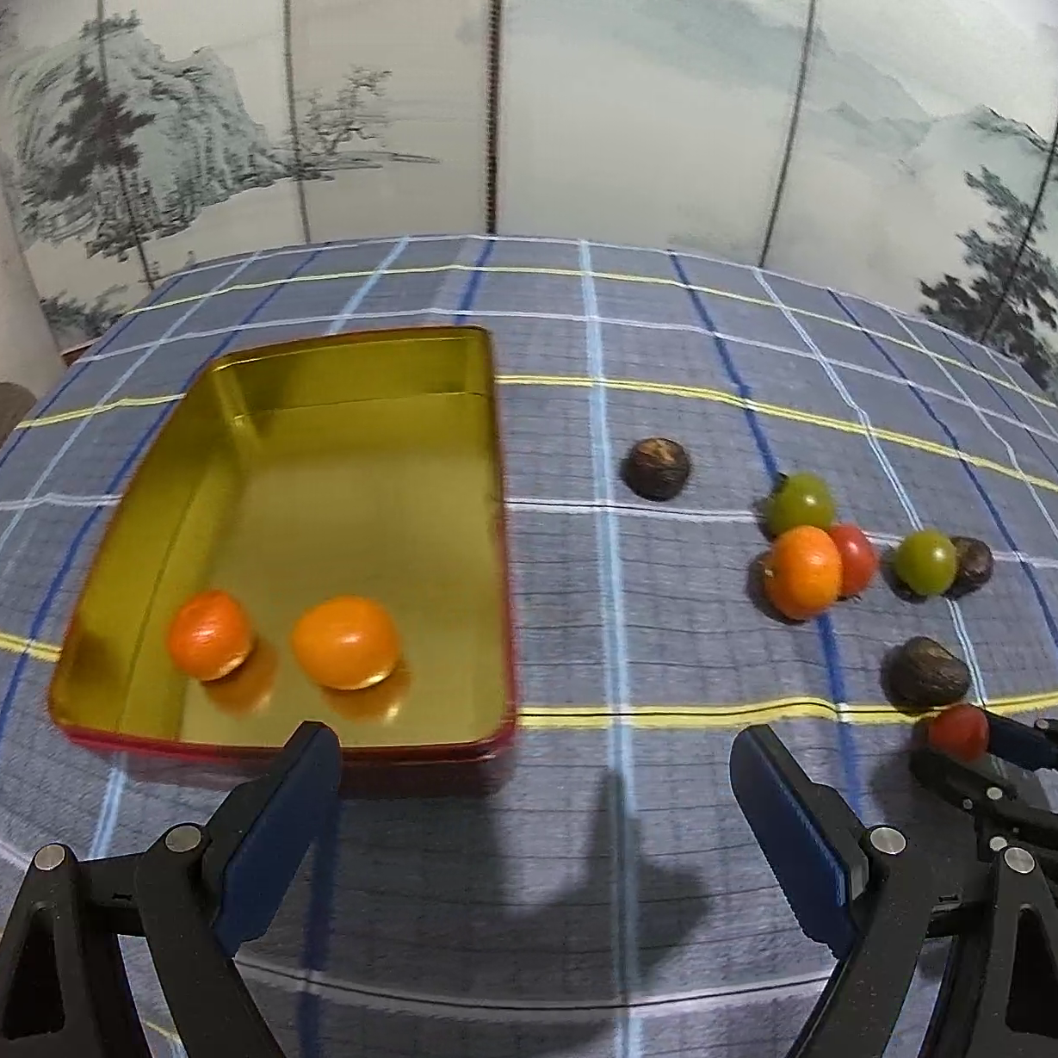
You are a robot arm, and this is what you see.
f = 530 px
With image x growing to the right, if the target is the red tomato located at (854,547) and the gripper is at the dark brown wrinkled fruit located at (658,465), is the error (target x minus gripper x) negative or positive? positive
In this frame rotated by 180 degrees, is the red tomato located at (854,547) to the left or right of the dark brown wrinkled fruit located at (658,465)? left
